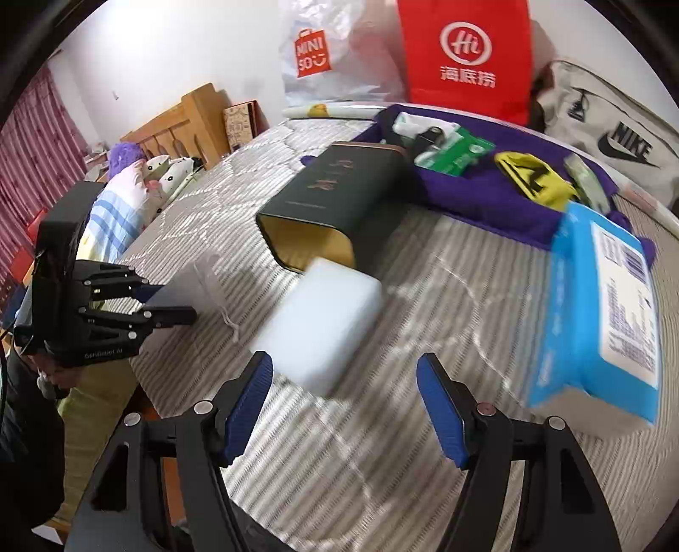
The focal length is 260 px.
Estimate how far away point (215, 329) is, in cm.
20.0
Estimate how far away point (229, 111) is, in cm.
70.4
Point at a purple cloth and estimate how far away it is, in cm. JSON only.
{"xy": [479, 191], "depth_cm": 19.4}
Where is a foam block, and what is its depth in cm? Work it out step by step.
Pixel: (322, 322)
Edges: (284, 377), (356, 270)
Apparent size = √((356 − 284)² + (377 − 270)²) = 129 px
True size ≈ 7.8 cm
Depth = focal length × true size / apparent size = 260 × 7.8 / 129 = 15.7 cm
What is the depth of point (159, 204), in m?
0.864
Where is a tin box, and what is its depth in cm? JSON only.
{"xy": [339, 208], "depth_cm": 15.9}
